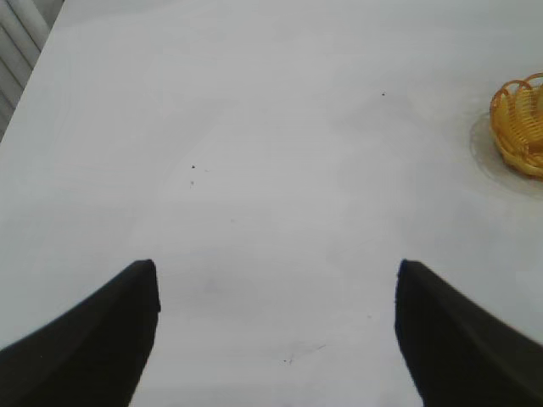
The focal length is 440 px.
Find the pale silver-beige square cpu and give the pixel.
This photo doesn't show any pale silver-beige square cpu.
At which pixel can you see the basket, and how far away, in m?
x=519, y=123, 0.426 meters
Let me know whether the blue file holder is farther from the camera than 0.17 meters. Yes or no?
There isn't a blue file holder in this view.
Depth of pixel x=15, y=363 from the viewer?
about 0.070 meters
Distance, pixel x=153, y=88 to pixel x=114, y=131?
about 0.072 meters
